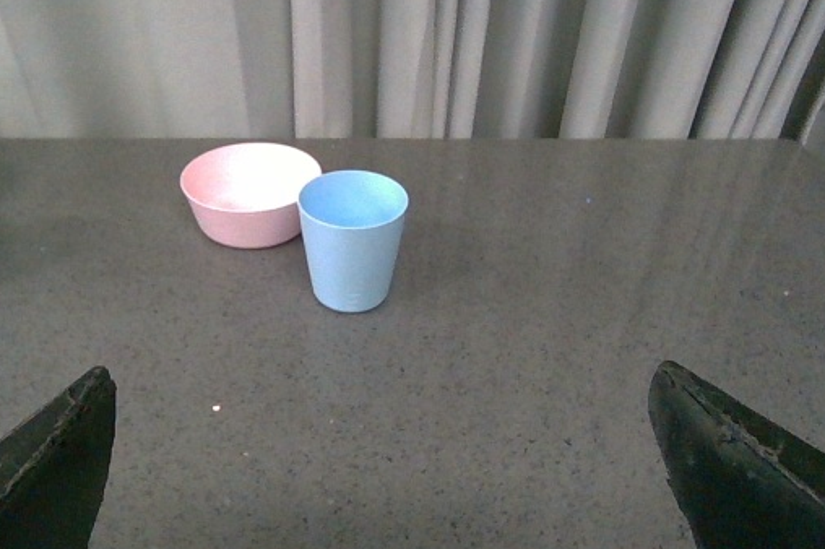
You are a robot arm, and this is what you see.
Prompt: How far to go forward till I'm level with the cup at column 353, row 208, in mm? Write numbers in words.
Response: Three hundred fifty-five millimetres

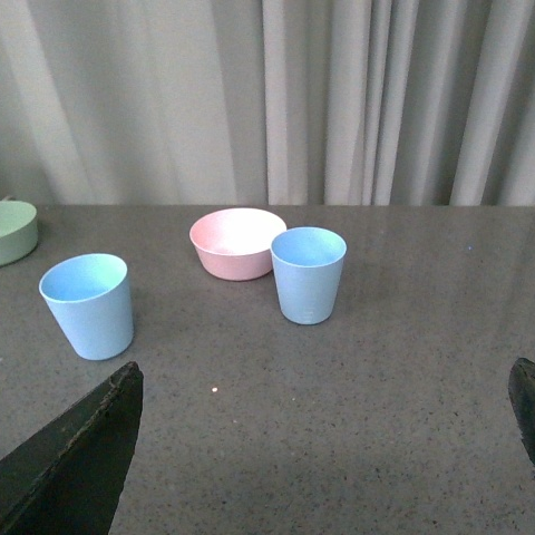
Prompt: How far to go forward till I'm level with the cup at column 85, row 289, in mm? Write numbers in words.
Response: Two hundred ninety-four millimetres

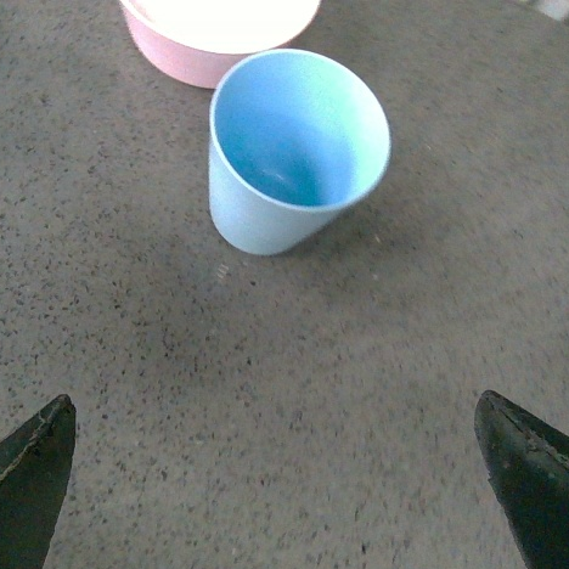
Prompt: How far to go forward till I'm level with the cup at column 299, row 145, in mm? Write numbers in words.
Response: One hundred seventy-eight millimetres

